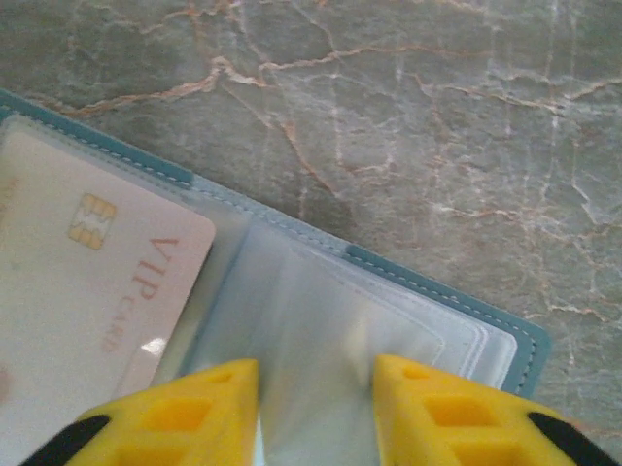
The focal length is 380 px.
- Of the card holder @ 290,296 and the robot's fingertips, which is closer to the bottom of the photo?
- the robot's fingertips
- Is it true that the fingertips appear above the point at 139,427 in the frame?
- yes
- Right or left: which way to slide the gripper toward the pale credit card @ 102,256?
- left
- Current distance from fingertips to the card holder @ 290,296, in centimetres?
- around 2.0 cm
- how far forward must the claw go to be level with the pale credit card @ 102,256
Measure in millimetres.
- around 7 mm
